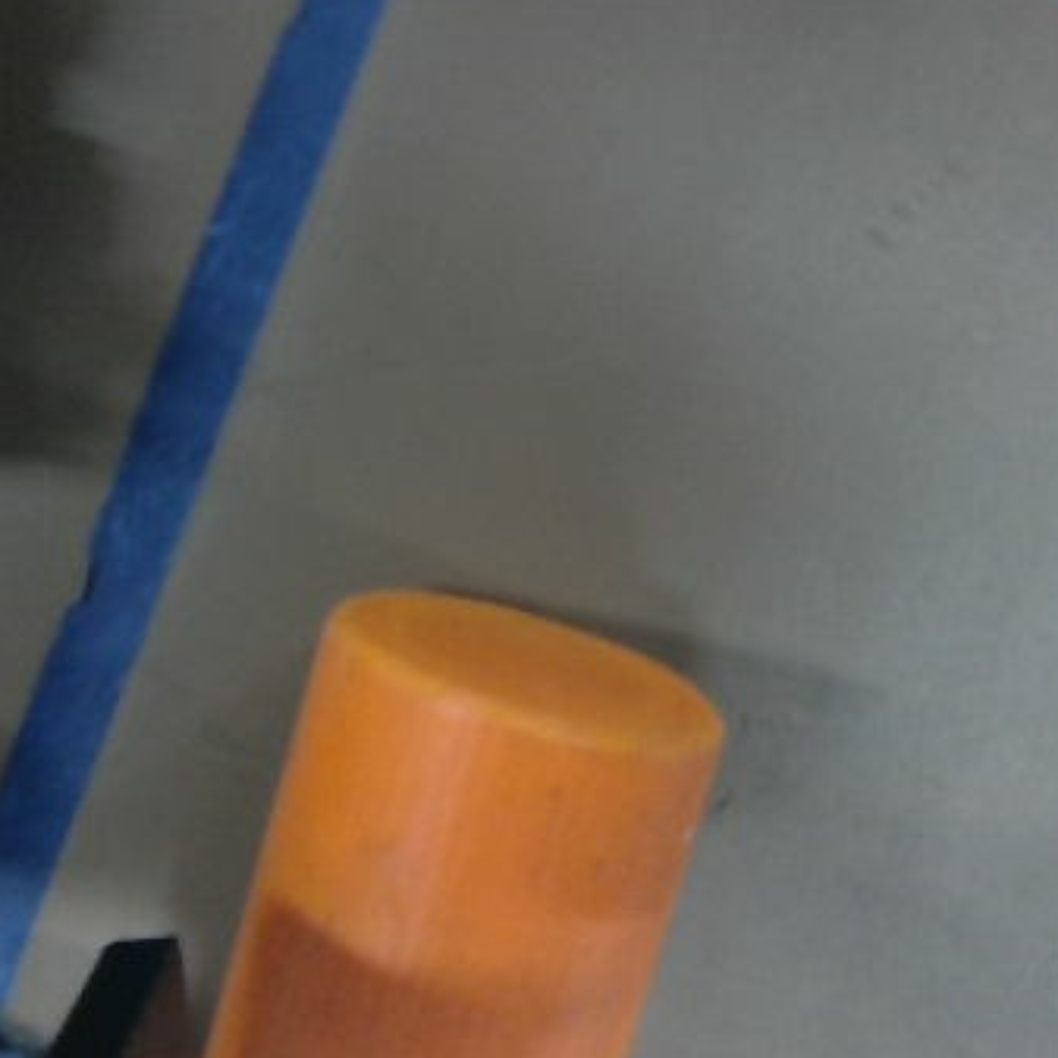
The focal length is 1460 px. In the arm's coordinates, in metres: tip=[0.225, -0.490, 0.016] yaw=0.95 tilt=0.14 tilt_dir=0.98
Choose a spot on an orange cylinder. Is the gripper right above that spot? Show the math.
Orange cylinder: at (447, 896)
Where the gripper would land: (617, 964)
Gap right in the image ≈ -0.019 m
Gap up in the image ≈ 0.013 m
Image right, in the arm's axes = (cos(yaw), sin(yaw)) = (cos(0.95), sin(0.95)) = (0.582, 0.813)
Image up, in the arm's axes = (-sin(yaw), cos(yaw)) = (-0.813, 0.582)
Move = gap right × image right + gap up × image up = -0.019 × (0.582, 0.813) + 0.013 × (-0.813, 0.582) = (-0.022, -0.008) m
Goal = tip + move = (0.225, -0.490) + (-0.022, -0.008) = (0.203, -0.498) m
Distance to move = √((-0.022)² + (-0.008)²) = 0.023 m
Lined up (within 0.02 m)? 0.023 ≥ 0.02, so no
